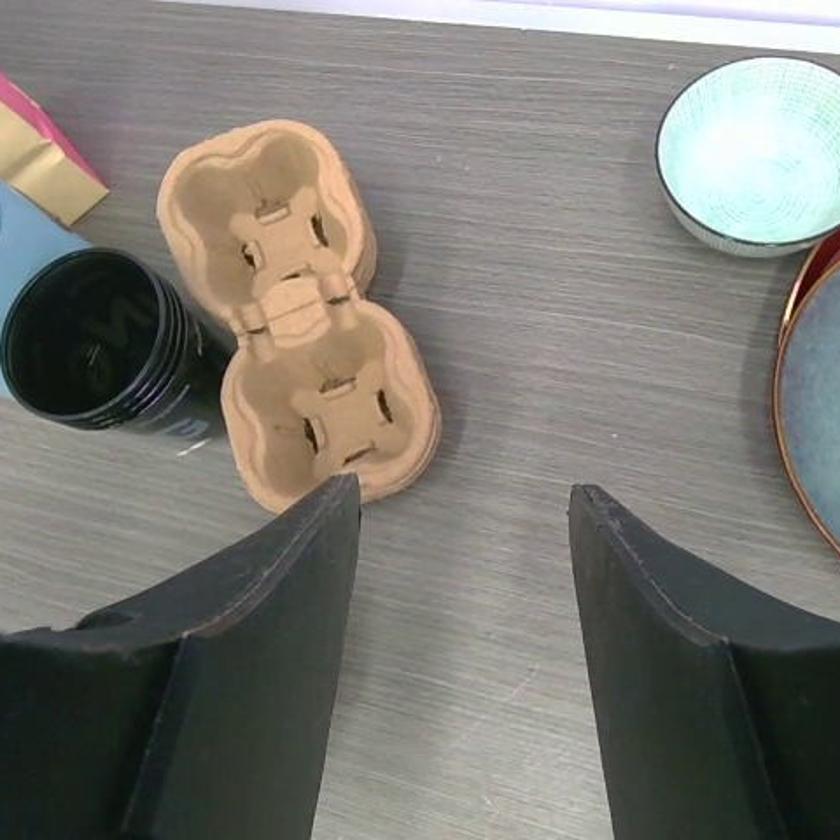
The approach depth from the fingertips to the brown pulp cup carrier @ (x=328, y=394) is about 18 cm.
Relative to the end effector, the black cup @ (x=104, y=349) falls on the left.
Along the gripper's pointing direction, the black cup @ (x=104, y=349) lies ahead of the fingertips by 19 cm.
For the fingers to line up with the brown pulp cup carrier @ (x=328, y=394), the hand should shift 8 cm left.
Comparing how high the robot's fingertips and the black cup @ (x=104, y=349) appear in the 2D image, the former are lower.
